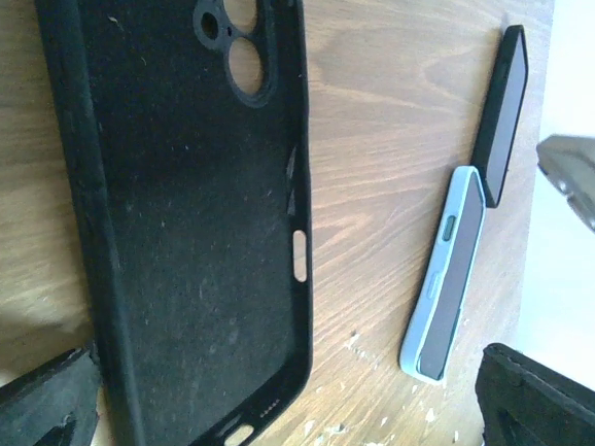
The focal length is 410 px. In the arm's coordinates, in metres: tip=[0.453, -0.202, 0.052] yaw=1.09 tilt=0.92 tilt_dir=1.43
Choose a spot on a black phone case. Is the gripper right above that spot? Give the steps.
Black phone case: pixel (187, 166)
Spot straight below the gripper: (195, 333)
Gap right in the picture ≈ 0.000 m
Gap up in the picture ≈ 0.048 m
Picture right, in the arm's axes = (cos(yaw), sin(yaw)) = (cos(1.09), sin(1.09)) = (0.462, 0.887)
Picture up, in the arm's axes = (-sin(yaw), cos(yaw)) = (-0.887, 0.462)
Move = gap right × picture right + gap up × picture up = 0.000 × (0.462, 0.887) + 0.048 × (-0.887, 0.462) = (-0.043, 0.022) m
Goal = tip + move = (0.453, -0.202) + (-0.043, 0.022) = (0.410, -0.180) m
Length of the move = √((-0.043)² + 0.022²) = 0.048 m
Lined up (within 0.02 m)? 0.048 ≥ 0.02, so no
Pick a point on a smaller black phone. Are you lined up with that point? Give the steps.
Smaller black phone: pixel (503, 103)
Spot straight below the gripper: (195, 333)
Gap right in the picture ≈ 0.313 m
Gap up in the picture ≈ 0.090 m
Picture right, in the arm's axes = (cos(yaw), sin(yaw)) = (cos(1.09), sin(1.09)) = (0.462, 0.887)
Picture up, in the arm's axes = (-sin(yaw), cos(yaw)) = (-0.887, 0.462)
Move = gap right × picture right + gap up × picture up = 0.313 × (0.462, 0.887) + 0.090 × (-0.887, 0.462) = (0.065, 0.319) m
Goal = tip + move = (0.453, -0.202) + (0.065, 0.319) = (0.518, 0.117) m
Length of the move = √(0.065² + 0.319²) = 0.326 m
Lined up (within 0.02 m)? 0.326 ≥ 0.02, so no
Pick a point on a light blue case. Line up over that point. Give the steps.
Light blue case: pixel (425, 307)
Spot straight below the gripper: (195, 333)
Gap right in the picture ≈ 0.176 m
Gap up in the picture ≈ -0.046 m, ignoring height (the point only appears above the landing spot because of the viewpoint)
Picture right, in the arm's axes = (cos(yaw), sin(yaw)) = (cos(1.09), sin(1.09)) = (0.462, 0.887)
Picture up, in the arm's axes = (-sin(yaw), cos(yaw)) = (-0.887, 0.462)
Move = gap right × picture right + gap up × picture up = 0.176 × (0.462, 0.887) + (-0.046) × (-0.887, 0.462) = (0.122, 0.135) m
Goal = tip + move = (0.453, -0.202) + (0.122, 0.135) = (0.575, -0.067) m
Length of the move = √(0.122² + 0.135²) = 0.182 m
Lined up before the move (within 0.02 m)? 0.182 ≥ 0.02, so no
